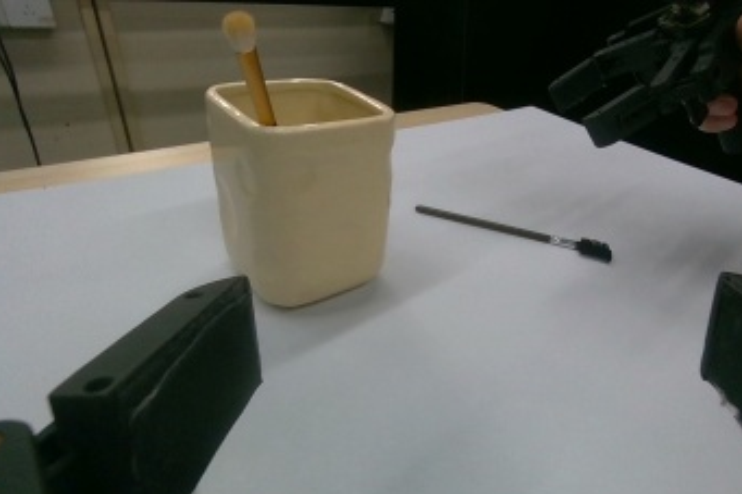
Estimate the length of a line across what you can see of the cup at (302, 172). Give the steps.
True size ≈ 13.4 cm
Edges: (297, 79), (311, 300)
Apparent size = √((311 − 297)² + (300 − 79)²) = 221 px
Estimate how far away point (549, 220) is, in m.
0.411
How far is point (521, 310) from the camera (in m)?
0.303
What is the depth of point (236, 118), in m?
0.220
